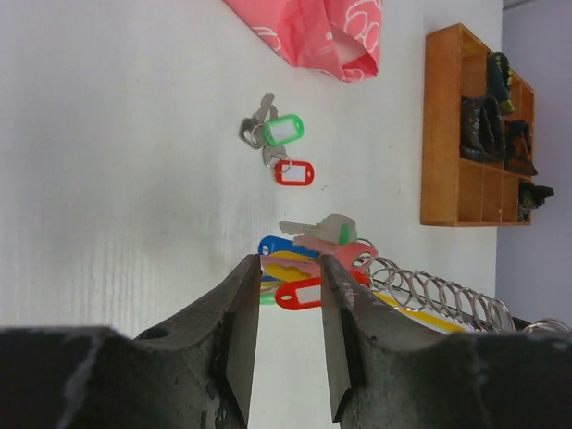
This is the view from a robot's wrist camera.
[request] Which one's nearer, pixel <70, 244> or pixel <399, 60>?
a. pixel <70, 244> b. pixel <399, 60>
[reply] a.
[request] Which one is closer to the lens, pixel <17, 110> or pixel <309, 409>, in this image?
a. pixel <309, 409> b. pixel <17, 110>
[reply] b.
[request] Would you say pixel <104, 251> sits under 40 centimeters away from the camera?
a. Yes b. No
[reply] a.
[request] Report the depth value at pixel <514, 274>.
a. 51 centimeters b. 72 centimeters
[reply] b.
